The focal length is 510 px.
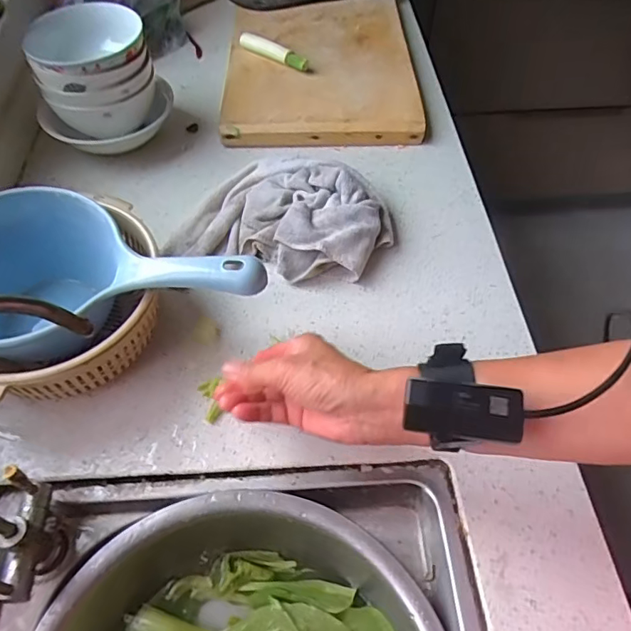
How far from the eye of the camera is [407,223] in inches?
24.37

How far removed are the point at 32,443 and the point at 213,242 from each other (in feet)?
0.880

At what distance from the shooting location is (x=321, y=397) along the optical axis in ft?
1.184

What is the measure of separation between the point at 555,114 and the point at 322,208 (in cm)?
109.6

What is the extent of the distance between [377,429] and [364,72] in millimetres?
573

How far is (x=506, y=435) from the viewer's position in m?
0.304

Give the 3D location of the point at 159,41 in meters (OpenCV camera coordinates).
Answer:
(-0.243, -0.427, 0.804)

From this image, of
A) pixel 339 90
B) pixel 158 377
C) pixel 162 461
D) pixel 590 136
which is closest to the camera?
pixel 162 461

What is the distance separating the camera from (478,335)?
52.8 centimetres

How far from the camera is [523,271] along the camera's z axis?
1661 mm

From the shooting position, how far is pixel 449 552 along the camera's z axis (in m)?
0.414

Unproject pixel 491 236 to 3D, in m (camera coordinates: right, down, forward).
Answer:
(0.207, -0.093, 0.605)

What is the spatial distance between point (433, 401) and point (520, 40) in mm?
1193

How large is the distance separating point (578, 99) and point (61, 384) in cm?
140.3

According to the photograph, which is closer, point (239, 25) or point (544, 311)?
point (239, 25)

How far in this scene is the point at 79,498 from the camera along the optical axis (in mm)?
443

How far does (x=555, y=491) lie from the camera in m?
0.436

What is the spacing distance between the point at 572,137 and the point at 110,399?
1.441 m

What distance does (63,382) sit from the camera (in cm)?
43.7

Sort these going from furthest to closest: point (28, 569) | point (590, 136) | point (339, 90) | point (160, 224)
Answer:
point (590, 136), point (339, 90), point (160, 224), point (28, 569)

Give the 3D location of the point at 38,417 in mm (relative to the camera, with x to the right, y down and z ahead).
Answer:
(-255, 94, 473)

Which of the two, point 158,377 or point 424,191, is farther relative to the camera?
point 424,191

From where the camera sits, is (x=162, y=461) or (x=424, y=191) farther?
(x=424, y=191)
